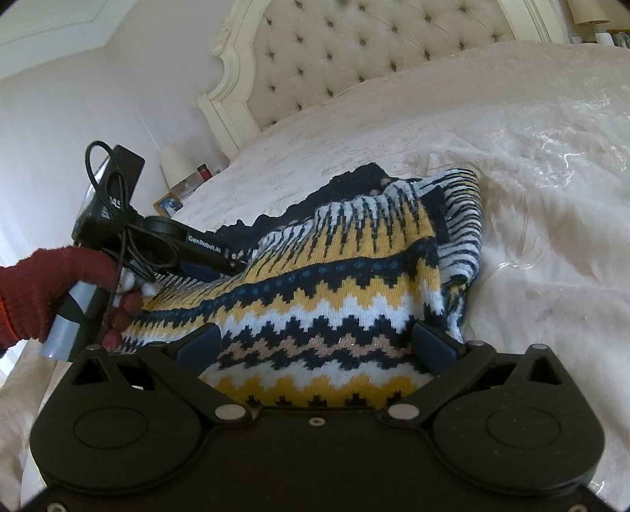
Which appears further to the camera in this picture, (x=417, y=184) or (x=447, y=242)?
(x=417, y=184)

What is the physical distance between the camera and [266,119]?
1.274 meters

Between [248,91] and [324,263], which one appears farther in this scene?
[248,91]

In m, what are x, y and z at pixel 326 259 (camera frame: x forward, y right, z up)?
(0.204, 0.005, 0.002)

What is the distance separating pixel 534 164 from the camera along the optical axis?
0.579 ft

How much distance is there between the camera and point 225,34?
3.470ft

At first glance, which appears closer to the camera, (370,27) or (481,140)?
(481,140)

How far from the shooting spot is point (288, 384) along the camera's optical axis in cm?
13.2

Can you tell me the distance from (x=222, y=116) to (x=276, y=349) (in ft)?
4.880

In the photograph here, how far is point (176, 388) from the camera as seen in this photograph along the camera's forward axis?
0.208 ft

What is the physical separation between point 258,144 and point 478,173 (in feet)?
3.250

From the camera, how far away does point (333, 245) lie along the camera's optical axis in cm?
21.8

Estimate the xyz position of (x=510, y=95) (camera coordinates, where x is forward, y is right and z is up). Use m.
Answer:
(0.345, 0.307, 0.268)

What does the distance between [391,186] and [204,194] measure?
0.893m

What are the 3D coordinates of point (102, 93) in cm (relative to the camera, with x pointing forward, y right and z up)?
(120.8, -132.5, 103.3)

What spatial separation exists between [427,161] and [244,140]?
4.255ft

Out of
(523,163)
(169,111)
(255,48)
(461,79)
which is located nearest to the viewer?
(523,163)

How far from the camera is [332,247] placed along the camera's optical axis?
0.703 feet

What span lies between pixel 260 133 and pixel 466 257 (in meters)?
1.394

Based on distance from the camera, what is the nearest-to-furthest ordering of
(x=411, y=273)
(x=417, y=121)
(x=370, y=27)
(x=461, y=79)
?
(x=411, y=273), (x=417, y=121), (x=461, y=79), (x=370, y=27)

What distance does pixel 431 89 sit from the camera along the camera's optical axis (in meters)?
0.585

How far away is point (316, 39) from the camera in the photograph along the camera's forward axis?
39.24 inches

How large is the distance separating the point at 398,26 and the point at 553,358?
1.295m
